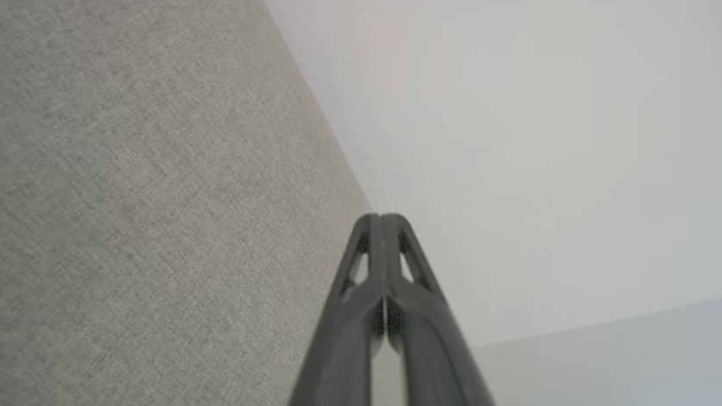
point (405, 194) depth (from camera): 0.703 meters
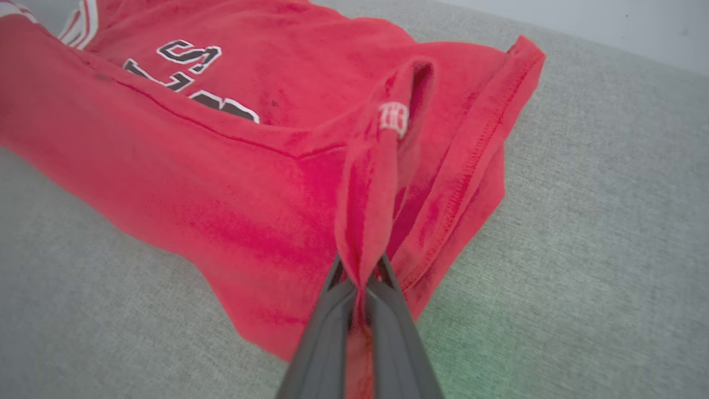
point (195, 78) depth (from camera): 0.186 meters
